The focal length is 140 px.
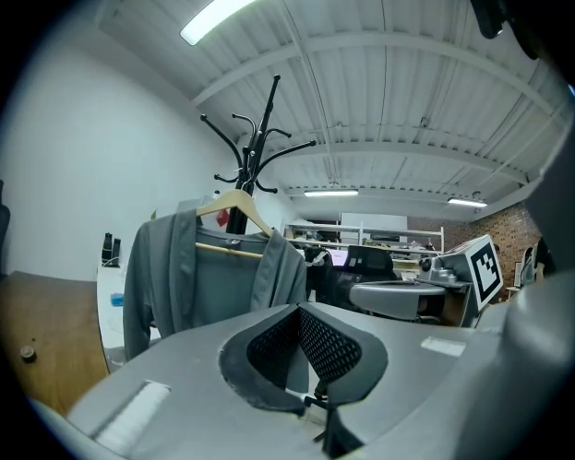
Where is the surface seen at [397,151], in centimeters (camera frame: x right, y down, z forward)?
(153.9, -112.4, 150.5)

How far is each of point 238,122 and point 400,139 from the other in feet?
7.784

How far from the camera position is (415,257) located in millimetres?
2447

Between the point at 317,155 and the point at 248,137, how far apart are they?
1.138 metres

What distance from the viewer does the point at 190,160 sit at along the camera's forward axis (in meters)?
1.371

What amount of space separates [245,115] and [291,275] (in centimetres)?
223.4

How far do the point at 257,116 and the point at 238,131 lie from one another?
469mm

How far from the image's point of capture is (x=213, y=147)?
5.325 ft

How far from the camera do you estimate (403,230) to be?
246.4cm

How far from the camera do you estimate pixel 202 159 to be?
4.967 feet

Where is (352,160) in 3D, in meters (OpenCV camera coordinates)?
(1.150, -1.254, 2.221)

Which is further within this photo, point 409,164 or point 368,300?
point 409,164

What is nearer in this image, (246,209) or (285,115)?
(246,209)

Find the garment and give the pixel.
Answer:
(178, 268)

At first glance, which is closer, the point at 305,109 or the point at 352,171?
the point at 305,109

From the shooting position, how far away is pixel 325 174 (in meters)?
2.830

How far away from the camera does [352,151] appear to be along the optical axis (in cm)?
177.8

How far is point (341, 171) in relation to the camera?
2.587 metres
